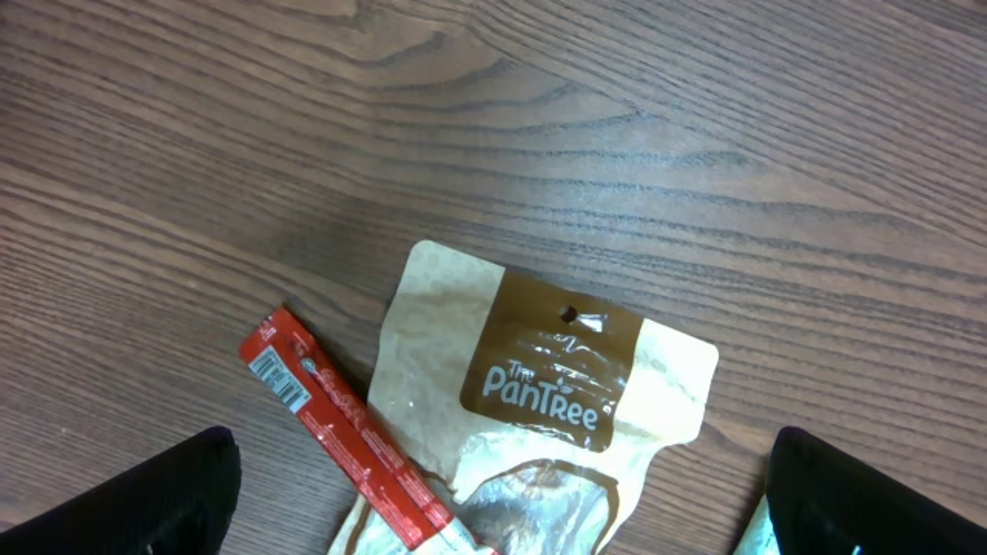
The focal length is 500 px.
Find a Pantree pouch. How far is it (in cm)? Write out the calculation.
Pixel: (535, 387)
Endpoints: (377, 366), (649, 460)
Span in the image = √((649 − 377)² + (460 − 366)²) = 288 px
Real span ≈ 13.4 cm
Distance from the camera = focal length × real span / span in the image = 500 × 13.4 / 288 = 23.3 cm
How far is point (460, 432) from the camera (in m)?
0.220
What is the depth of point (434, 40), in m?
0.218
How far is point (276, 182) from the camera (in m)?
0.226
